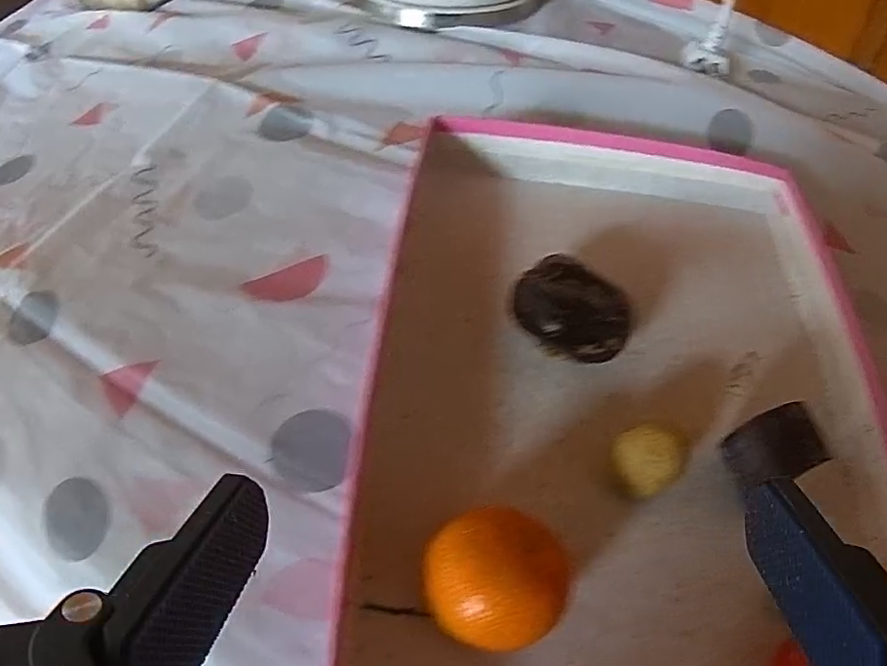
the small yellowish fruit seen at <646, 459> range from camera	0.181 metres
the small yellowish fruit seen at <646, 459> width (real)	0.025 metres
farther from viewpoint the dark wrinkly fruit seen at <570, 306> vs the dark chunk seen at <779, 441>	The dark wrinkly fruit
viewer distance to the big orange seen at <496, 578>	0.139 metres
